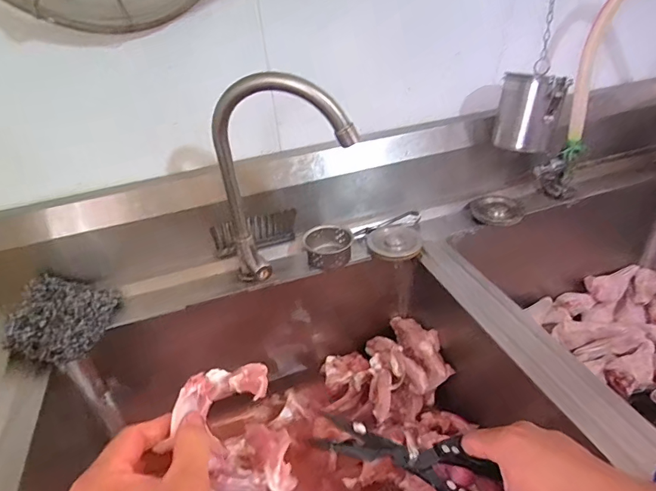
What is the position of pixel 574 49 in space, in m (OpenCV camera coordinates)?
(0.400, -0.318, 0.687)

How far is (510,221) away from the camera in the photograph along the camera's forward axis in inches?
27.53

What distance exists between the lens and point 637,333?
762mm

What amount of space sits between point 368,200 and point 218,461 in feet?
1.621

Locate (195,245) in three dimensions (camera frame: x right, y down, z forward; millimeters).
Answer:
(-205, 0, 655)

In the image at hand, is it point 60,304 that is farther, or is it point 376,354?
point 376,354

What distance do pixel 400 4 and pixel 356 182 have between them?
1.231 feet

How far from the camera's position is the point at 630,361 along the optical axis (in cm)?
71.8

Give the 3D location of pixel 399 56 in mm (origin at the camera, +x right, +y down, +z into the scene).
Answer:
(142, -377, 842)

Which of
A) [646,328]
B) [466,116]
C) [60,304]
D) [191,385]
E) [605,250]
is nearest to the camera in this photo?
[191,385]

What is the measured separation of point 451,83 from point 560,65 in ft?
0.592

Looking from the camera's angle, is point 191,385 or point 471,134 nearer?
point 191,385

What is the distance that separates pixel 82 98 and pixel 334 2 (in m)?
0.584

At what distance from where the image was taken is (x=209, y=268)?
2.192 ft

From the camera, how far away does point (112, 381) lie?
610 mm

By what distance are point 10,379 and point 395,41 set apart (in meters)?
0.829

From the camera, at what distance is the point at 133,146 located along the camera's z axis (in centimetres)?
59.0

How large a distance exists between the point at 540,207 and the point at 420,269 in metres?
0.310

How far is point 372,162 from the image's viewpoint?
26.15 inches

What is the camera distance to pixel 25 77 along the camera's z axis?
514mm

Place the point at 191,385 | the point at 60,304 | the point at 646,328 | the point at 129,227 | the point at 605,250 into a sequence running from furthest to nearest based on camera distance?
the point at 605,250
the point at 646,328
the point at 129,227
the point at 60,304
the point at 191,385

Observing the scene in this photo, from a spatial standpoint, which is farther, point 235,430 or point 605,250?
point 605,250

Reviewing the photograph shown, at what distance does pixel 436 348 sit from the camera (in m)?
0.638
